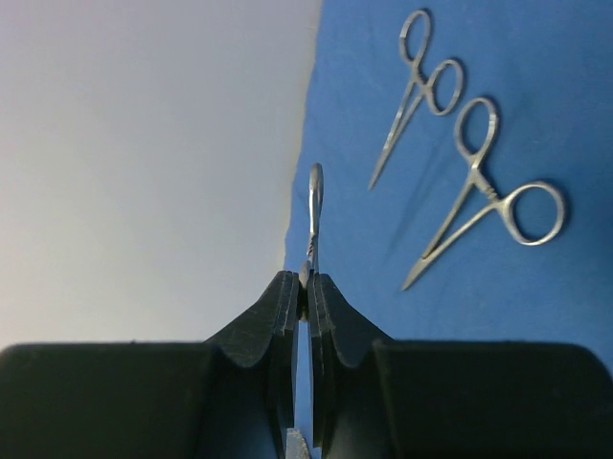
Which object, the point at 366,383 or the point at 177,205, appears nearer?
the point at 366,383

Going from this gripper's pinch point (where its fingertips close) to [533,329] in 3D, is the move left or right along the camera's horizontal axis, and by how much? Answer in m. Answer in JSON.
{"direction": "right", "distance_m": 0.096}

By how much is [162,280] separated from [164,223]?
175 mm

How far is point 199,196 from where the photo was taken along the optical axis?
1.784ft

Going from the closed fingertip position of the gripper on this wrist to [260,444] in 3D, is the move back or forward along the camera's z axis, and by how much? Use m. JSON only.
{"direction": "back", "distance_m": 0.091}

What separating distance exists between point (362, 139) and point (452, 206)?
0.366 ft

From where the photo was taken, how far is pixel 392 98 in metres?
0.236

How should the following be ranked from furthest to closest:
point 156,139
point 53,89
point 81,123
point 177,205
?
point 177,205 > point 156,139 > point 81,123 > point 53,89

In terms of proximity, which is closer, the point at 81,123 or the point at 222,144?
the point at 81,123

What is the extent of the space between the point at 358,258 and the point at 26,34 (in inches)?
13.78

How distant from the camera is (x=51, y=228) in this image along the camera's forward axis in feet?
1.707

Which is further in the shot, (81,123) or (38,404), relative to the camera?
(81,123)

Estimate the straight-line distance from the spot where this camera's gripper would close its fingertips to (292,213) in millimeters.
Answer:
387

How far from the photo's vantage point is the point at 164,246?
61.9 centimetres

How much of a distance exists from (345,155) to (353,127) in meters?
0.031

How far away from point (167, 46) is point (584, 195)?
0.370 meters

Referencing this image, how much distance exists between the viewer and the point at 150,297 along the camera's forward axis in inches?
29.15

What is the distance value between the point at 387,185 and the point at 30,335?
0.809 metres

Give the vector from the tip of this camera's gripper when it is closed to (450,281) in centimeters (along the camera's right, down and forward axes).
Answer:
(8.2, 1.0, 5.4)

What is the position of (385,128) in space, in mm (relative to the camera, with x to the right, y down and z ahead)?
(54, -66, 251)

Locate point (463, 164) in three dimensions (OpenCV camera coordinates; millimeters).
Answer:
(77, -31, 182)

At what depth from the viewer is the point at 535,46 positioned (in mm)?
136

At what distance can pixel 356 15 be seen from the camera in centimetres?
26.8

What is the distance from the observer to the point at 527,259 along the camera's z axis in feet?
0.501

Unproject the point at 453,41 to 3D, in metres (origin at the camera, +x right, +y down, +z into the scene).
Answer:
(0.071, -0.089, 0.177)

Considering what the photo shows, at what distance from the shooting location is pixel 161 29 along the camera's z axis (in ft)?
1.151

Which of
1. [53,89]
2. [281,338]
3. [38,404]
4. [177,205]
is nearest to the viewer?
[38,404]
